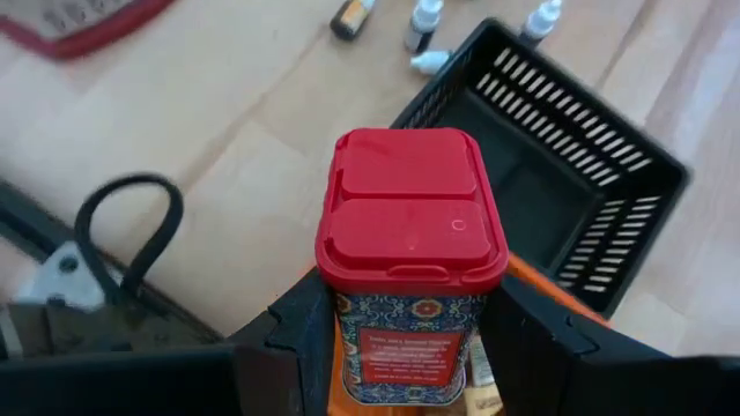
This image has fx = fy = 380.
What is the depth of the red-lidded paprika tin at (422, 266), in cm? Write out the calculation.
Physical size ≈ 4.1 cm
Opposite edges: (318, 266), (505, 266)
Size in pixels = 505 - 318 = 187 px
Distance from the camera = focal length · physical size / size in pixels = 380 · 4.1 / 187 = 8.3 cm
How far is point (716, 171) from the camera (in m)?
0.274
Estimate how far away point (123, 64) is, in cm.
24.8
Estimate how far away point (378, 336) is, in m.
0.096
